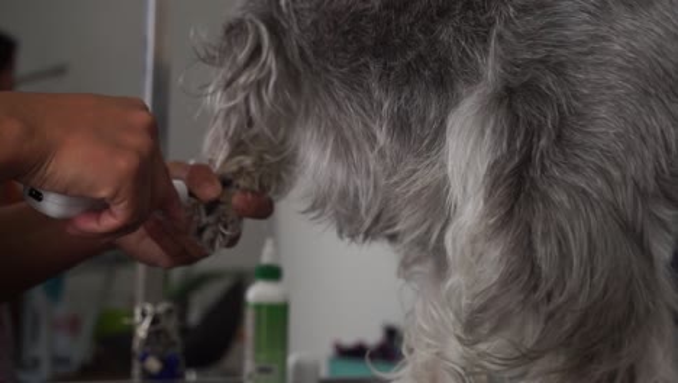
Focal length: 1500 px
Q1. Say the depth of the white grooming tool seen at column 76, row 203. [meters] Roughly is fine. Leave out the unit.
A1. 1.3

